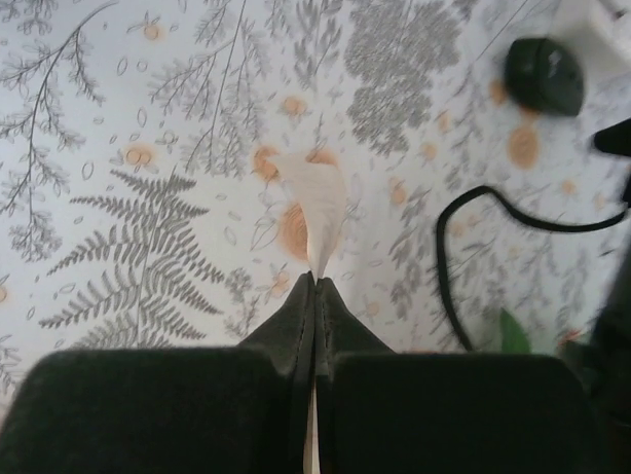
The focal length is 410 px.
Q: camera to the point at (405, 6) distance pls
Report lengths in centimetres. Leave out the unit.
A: 31.9
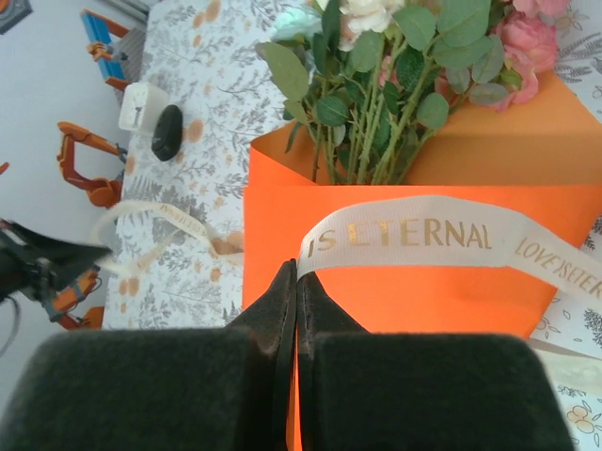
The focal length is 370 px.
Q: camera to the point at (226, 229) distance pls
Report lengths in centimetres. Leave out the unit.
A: 52.8
